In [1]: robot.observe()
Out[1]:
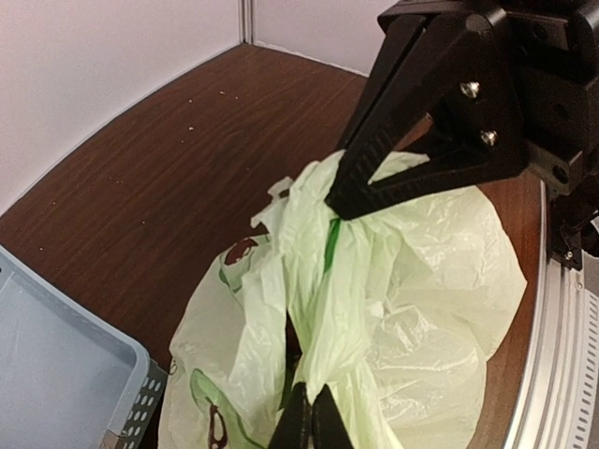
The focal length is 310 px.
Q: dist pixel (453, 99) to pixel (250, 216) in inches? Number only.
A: 11.4
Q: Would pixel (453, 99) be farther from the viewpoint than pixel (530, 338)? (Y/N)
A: N
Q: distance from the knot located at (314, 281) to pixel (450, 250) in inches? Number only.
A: 2.7
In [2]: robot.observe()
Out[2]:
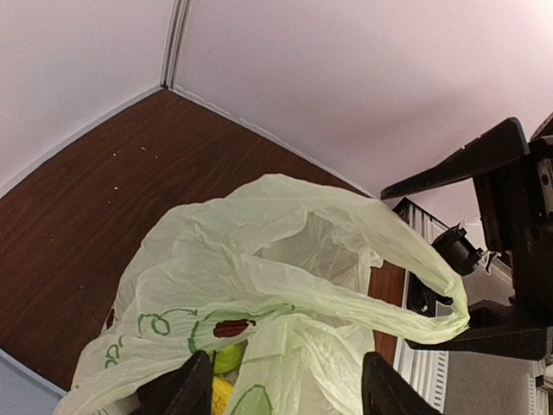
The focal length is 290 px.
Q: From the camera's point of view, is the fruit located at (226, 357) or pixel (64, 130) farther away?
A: pixel (64, 130)
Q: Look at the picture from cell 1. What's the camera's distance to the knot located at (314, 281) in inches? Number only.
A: 4.1
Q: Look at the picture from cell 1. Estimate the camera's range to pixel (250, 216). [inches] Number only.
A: 14.0
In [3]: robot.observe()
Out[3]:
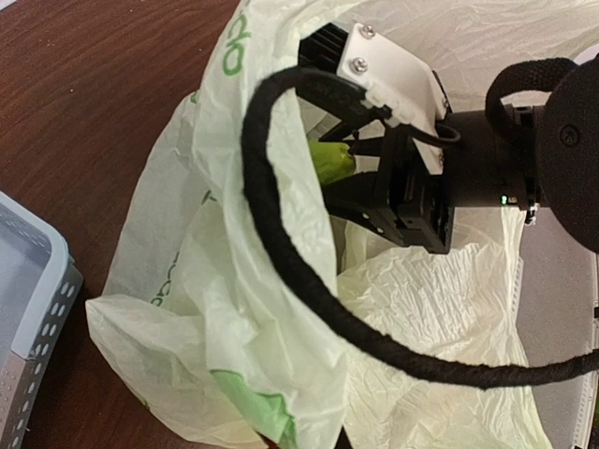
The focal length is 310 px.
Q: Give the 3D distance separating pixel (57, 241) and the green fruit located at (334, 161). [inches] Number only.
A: 6.9
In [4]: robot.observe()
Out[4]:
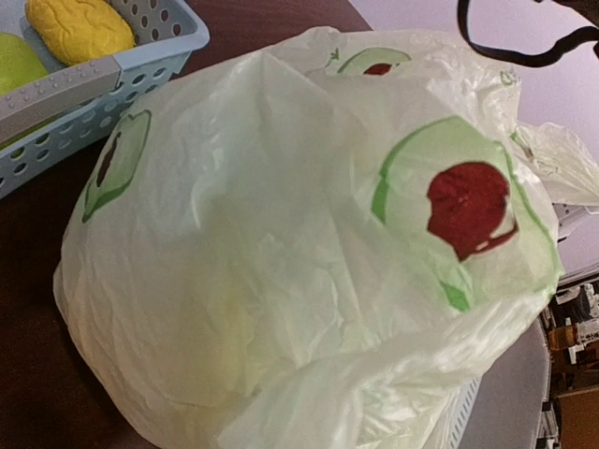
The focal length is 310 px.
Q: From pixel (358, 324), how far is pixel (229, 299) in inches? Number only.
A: 1.5
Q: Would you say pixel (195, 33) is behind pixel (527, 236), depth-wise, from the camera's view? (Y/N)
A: Y
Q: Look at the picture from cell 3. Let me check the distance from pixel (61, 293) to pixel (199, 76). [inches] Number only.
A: 9.7
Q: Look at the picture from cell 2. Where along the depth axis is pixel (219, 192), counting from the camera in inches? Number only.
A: 20.0
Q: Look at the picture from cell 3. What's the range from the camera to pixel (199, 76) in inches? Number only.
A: 11.4
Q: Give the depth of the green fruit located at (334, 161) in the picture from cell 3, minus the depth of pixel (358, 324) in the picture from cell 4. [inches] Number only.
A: 5.4
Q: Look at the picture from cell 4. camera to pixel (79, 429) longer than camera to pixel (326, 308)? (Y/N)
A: Y
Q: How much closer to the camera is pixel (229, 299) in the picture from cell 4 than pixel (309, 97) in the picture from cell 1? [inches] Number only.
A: 16.8
